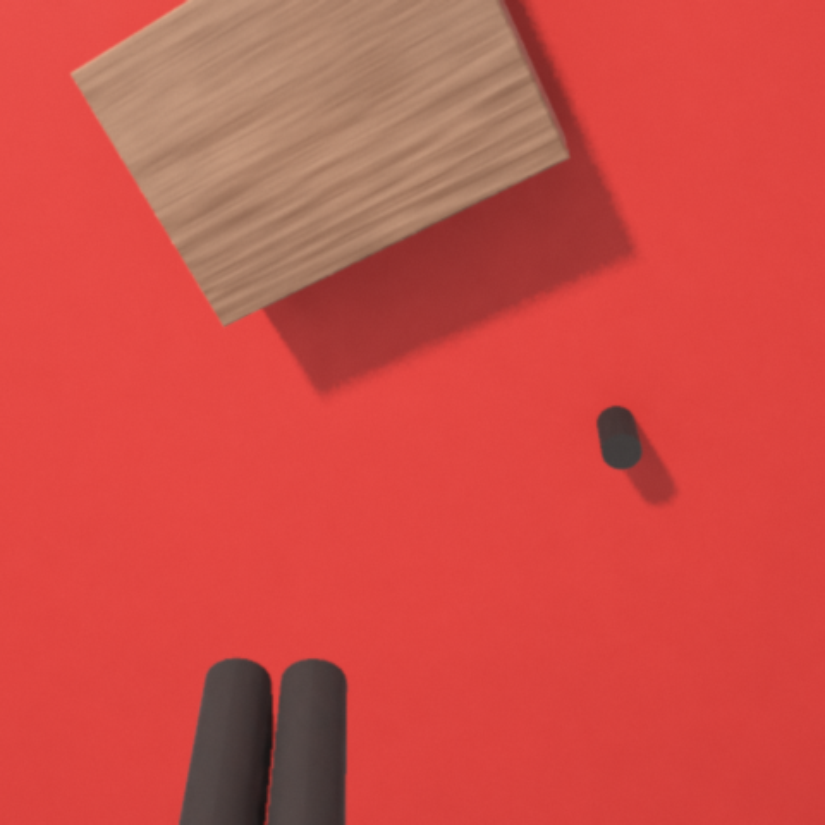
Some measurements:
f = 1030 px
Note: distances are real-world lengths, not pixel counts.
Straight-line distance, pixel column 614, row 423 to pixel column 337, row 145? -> 15.1cm
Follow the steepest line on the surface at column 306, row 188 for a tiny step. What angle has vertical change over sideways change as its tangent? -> 0°
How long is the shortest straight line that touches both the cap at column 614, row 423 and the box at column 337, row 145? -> 10.5cm
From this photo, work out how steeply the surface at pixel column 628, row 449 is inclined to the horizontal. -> 1°
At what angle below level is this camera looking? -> 64°
